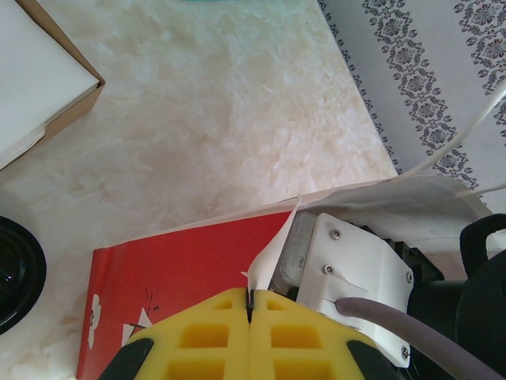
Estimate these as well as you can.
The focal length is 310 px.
In the wrist view, the vertical jog that puts the tool tip in line with the brown box at x=50, y=28 is 8.2 cm up.
In the left-right direction, the black round lid at x=21, y=253 is displaced from the claw by 17.0 cm left.
From the viewpoint of this photo, the black round lid at x=21, y=253 is 23.0 cm away.
